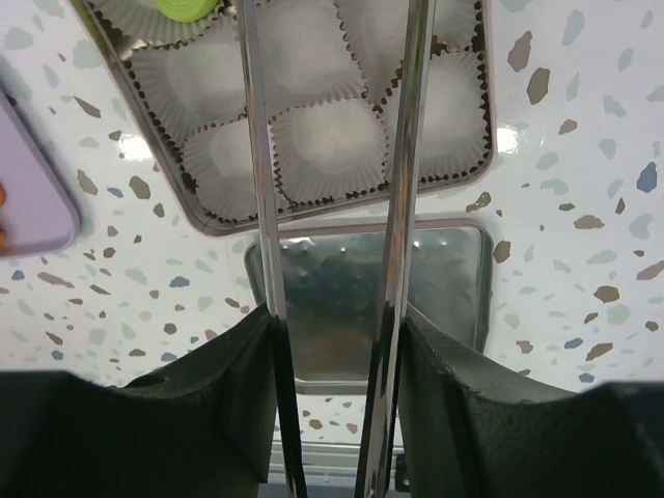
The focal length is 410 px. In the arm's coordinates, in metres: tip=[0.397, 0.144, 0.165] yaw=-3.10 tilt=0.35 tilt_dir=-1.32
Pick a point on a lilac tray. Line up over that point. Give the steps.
Lilac tray: at (37, 213)
Spot straight below the gripper: (353, 188)
Error right in the image: about -0.247 m
Error up in the image: about -0.040 m
Image right, in the arm's axes = (cos(yaw), sin(yaw)) = (cos(-3.10), sin(-3.10)) = (-0.999, -0.042)
Image up, in the arm's axes = (-sin(yaw), cos(yaw)) = (0.042, -0.999)
Move = error right * image right + error up * image up = -0.247 * (-0.999, -0.042) + (-0.040) * (0.042, -0.999) = (0.245, 0.050) m
New position = tip + move = (0.397, 0.144) + (0.245, 0.050) = (0.642, 0.194) m
Distance to move = sqrt(0.245^2 + 0.050^2) = 0.250 m
Lined up already (within 0.02 m)? 0.250 >= 0.02, so no
